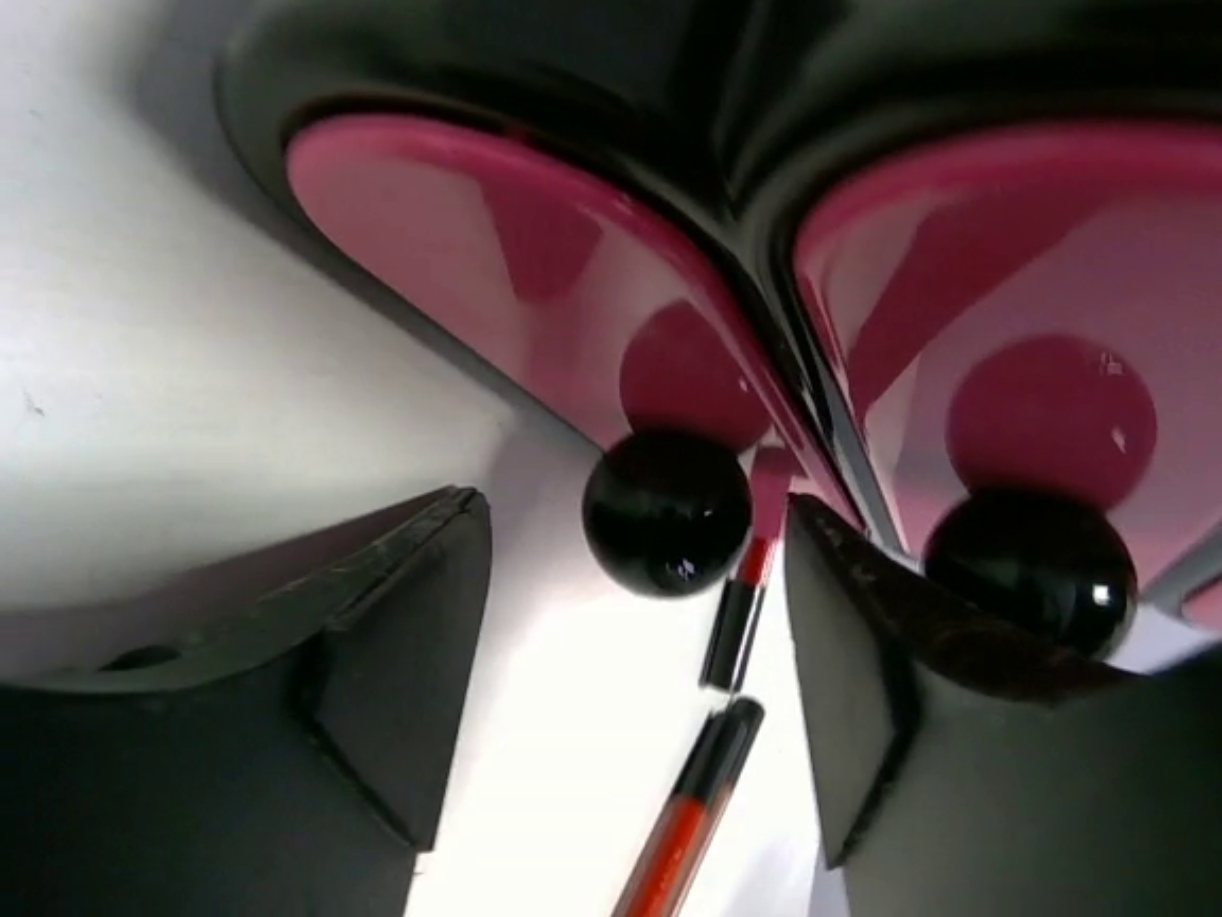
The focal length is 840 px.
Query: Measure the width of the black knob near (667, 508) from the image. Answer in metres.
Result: Looks like 0.029 metres.
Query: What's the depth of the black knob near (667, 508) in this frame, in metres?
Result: 0.135 metres.
